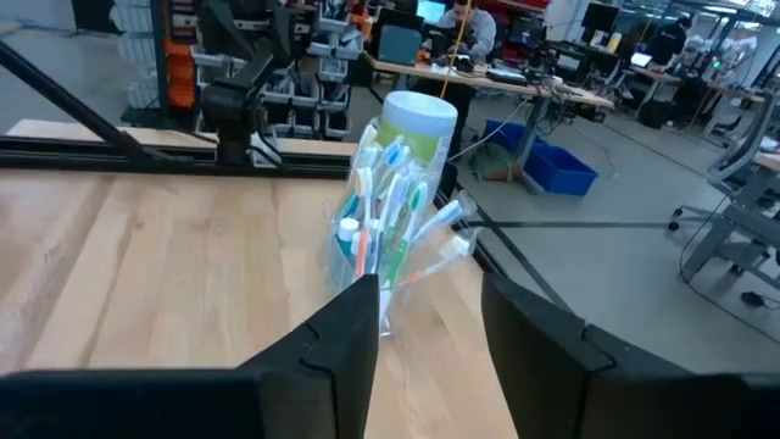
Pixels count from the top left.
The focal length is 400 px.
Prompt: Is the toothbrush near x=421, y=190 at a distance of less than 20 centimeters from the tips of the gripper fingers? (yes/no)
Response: No

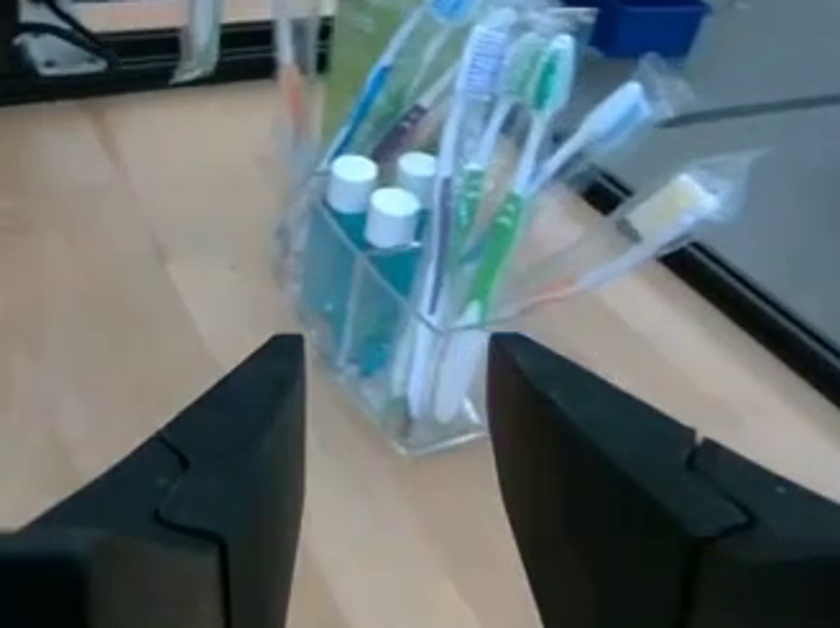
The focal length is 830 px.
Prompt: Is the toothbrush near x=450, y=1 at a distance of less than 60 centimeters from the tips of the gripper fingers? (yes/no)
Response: Yes

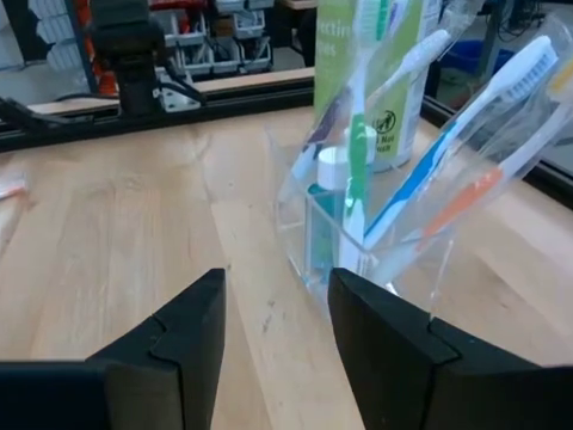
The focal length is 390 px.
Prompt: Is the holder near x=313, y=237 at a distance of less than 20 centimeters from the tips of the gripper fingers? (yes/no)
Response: Yes

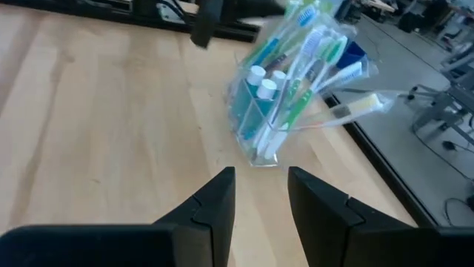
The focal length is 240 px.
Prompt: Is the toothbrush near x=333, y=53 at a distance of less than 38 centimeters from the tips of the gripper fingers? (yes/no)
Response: Yes

